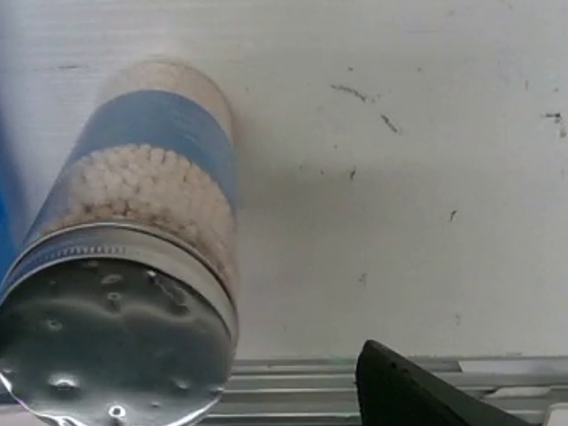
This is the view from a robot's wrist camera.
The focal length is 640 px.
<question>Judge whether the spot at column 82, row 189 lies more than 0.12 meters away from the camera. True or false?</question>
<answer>true</answer>
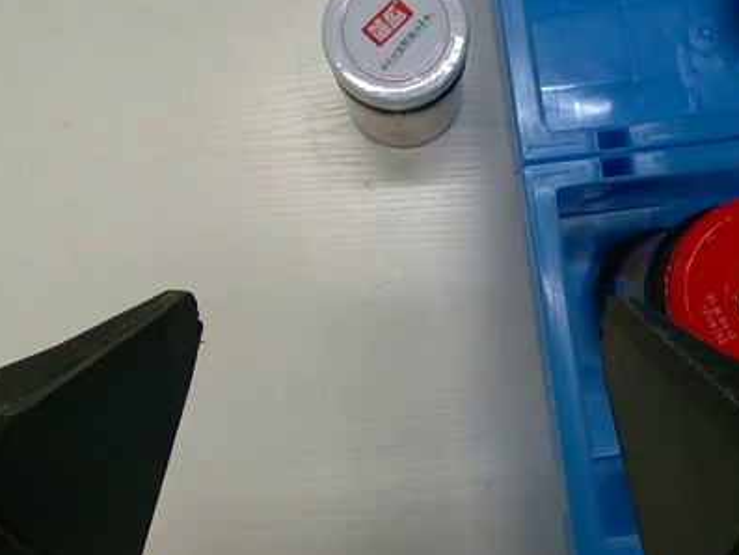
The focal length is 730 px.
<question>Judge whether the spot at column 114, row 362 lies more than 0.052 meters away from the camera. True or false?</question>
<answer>true</answer>
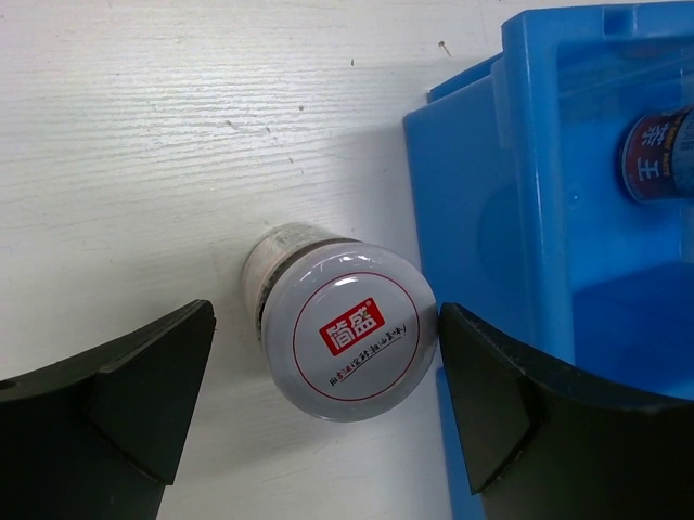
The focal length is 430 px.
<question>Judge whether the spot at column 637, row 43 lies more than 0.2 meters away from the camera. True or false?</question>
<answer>false</answer>
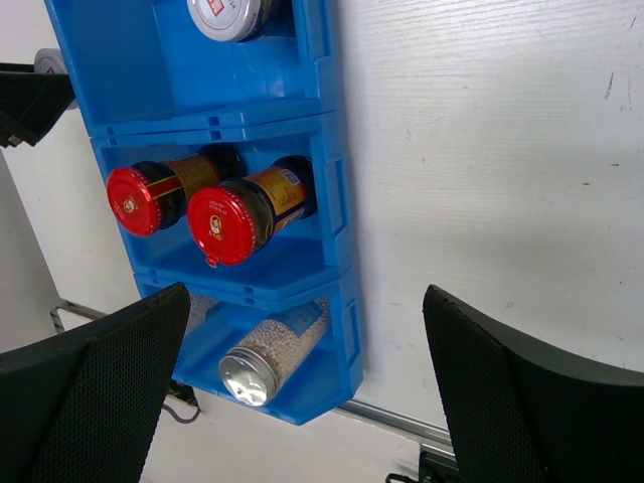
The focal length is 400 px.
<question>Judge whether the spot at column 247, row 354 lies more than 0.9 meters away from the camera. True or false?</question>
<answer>false</answer>
